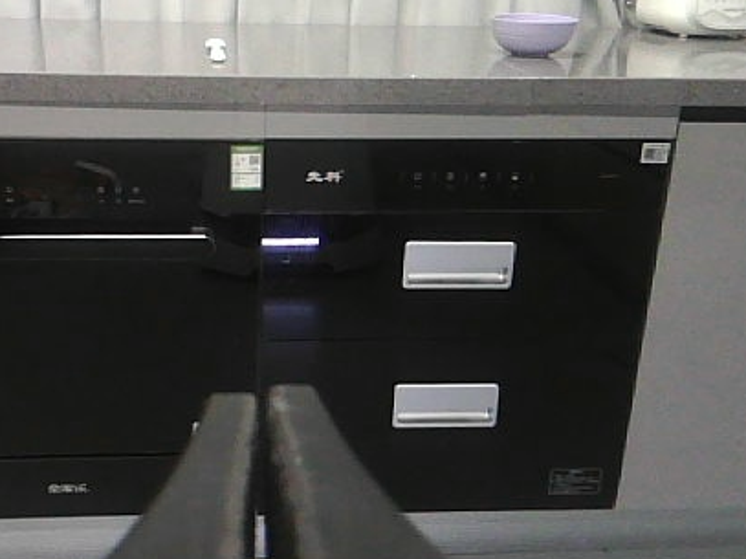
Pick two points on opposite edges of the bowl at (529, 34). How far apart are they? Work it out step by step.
True size ≈ 11.5 cm
Opposite edges: (493, 34), (572, 34)
Size in pixels = 572 − 493 = 79 px
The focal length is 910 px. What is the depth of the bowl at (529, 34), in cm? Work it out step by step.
Depth = focal length × true size ÷ size in pixels = 910 × 11.5 ÷ 79 = 132.5 cm
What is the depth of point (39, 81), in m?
1.204
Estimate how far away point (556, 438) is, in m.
1.446
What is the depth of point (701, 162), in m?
1.299
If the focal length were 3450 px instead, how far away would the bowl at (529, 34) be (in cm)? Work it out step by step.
Depth = focal length × true size ÷ size in pixels = 3450 × 11.5 ÷ 79 = 502.2 cm
